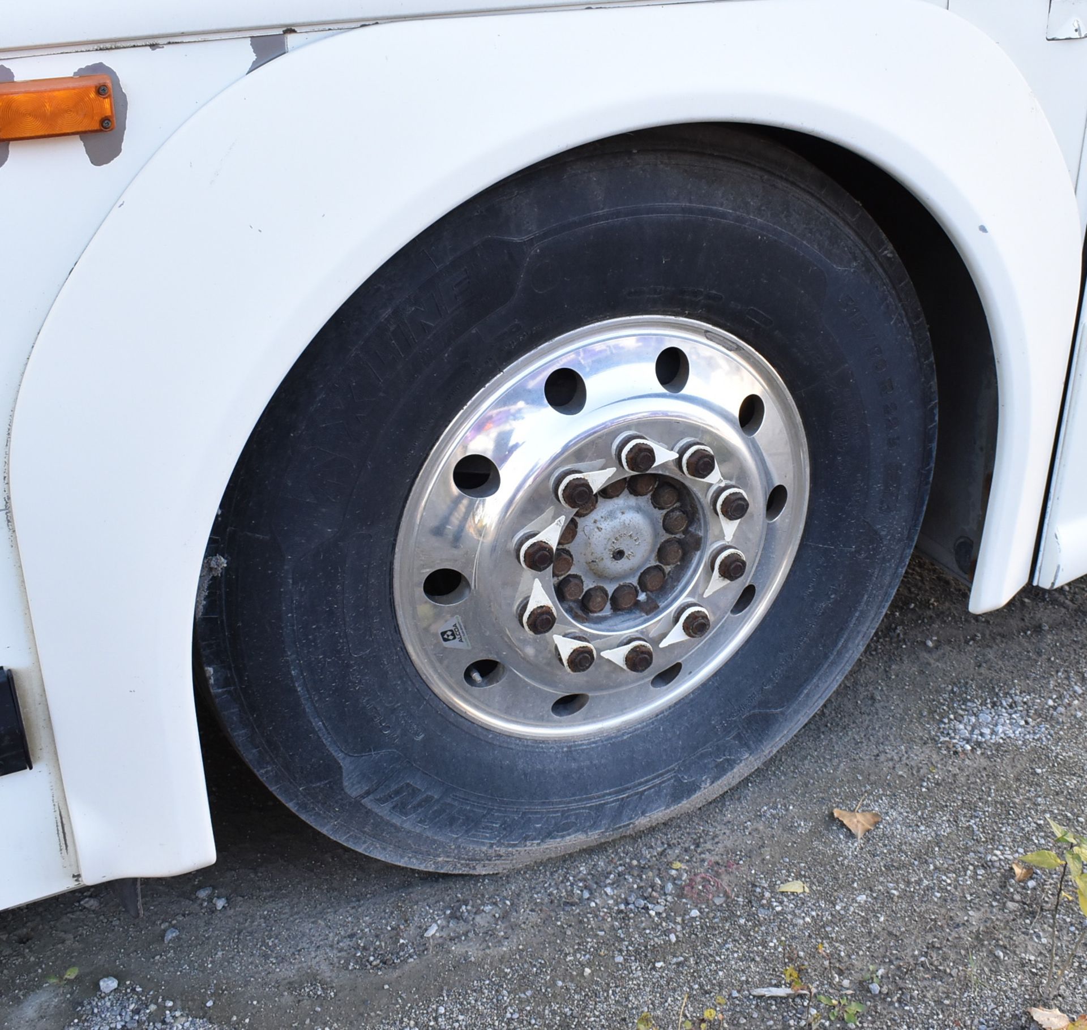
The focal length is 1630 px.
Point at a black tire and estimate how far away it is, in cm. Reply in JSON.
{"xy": [409, 390], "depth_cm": 193.8}
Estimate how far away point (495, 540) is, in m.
2.061
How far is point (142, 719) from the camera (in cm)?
187.6
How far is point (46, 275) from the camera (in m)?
1.716
